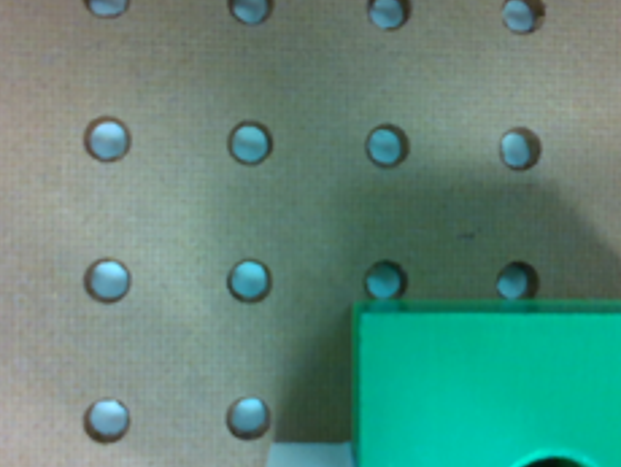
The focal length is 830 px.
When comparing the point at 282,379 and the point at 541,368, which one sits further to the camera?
the point at 282,379

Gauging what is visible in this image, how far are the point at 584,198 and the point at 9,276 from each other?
10.7cm

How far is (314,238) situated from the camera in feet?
0.50

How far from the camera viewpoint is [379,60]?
15.4cm

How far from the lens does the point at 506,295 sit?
0.519 feet

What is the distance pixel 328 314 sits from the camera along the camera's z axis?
0.15m

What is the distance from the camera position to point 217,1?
0.15 meters

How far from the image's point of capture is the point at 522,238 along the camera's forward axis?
15.6 centimetres

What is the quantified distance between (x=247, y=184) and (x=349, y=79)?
0.089ft

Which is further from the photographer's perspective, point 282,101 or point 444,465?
point 282,101

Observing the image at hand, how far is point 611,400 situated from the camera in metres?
0.12

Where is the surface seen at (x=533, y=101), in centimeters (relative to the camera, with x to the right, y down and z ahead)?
(4.2, -2.5, 15.6)

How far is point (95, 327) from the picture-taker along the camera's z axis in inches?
5.94

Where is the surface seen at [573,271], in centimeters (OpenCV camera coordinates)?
(5.0, 0.7, 15.7)

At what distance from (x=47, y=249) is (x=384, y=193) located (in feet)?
0.20

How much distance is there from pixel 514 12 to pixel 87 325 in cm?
9.8

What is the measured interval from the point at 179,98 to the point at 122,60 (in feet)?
0.04

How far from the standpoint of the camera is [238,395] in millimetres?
153

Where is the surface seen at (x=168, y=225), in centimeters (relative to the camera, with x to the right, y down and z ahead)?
(-2.6, -0.1, 15.2)

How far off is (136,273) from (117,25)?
44 mm
